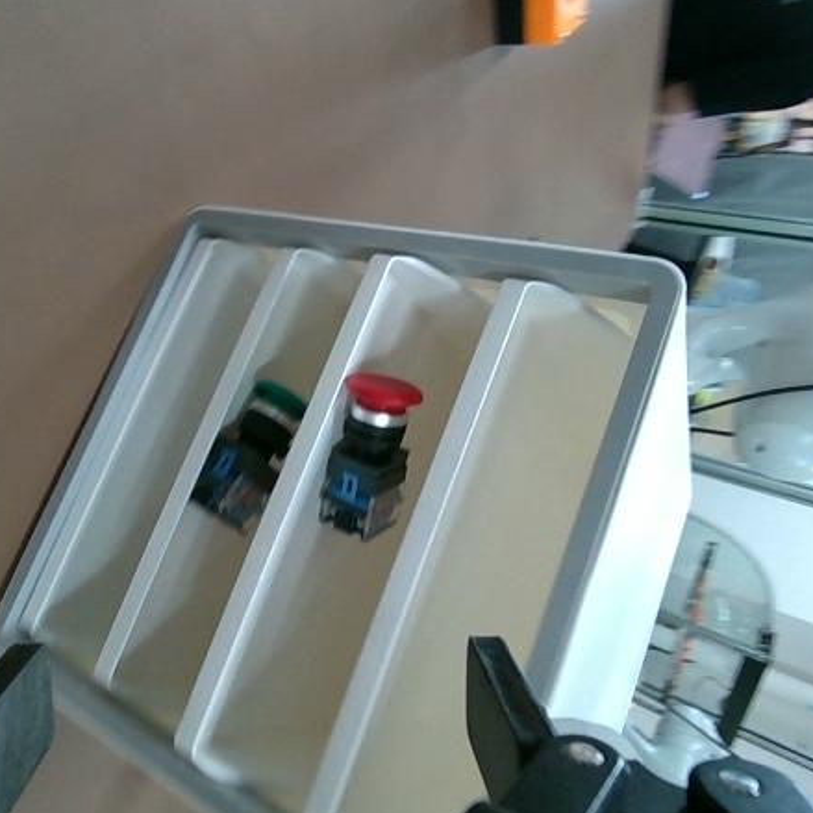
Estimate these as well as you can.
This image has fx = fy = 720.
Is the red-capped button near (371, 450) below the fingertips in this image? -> No.
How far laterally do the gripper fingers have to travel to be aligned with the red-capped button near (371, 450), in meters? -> From here, 0.041 m to the right.
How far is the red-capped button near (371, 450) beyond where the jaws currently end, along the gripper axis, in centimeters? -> Estimated 19.0 cm.
